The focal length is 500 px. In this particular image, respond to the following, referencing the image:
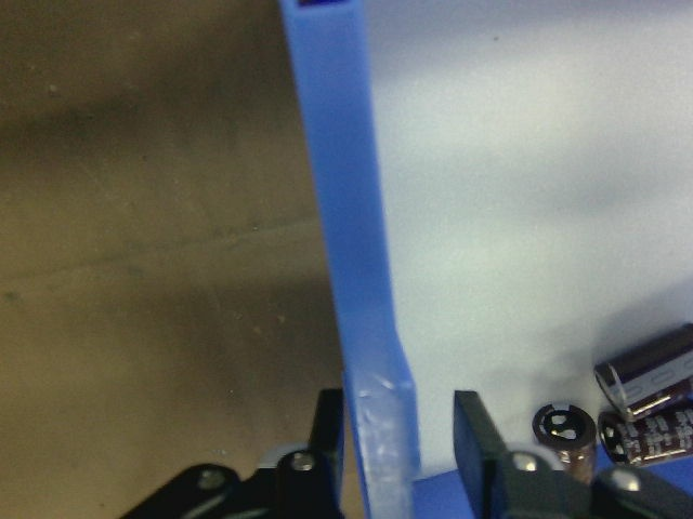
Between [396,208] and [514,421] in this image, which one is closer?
[396,208]

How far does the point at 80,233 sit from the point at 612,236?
9.88 inches

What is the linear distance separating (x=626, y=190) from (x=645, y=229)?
26 mm

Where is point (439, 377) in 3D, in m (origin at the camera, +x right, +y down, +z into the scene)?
(0.049, 0.065, 0.277)

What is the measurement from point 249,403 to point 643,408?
20.8 cm

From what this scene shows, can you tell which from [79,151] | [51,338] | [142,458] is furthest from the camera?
[142,458]

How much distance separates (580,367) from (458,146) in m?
0.153

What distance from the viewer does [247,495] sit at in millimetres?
105

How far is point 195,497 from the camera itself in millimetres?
99

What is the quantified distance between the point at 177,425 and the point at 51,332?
0.080 meters

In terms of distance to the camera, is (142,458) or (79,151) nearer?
(79,151)

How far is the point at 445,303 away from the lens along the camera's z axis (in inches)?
10.09

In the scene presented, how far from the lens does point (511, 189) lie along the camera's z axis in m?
0.233

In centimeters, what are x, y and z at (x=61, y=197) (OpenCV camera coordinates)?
(-12.2, -2.6, 21.1)

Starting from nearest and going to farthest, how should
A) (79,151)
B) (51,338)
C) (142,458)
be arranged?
(79,151) → (51,338) → (142,458)

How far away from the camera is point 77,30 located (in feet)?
0.610

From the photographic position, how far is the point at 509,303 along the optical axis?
0.261 metres

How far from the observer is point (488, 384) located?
283mm

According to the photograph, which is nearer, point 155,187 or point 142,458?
point 155,187

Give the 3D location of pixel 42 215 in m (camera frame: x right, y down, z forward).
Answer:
(-0.132, -0.019, 0.213)

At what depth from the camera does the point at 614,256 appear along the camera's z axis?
256mm

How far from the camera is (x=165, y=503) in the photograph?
98 mm

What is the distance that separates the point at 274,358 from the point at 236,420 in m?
0.045
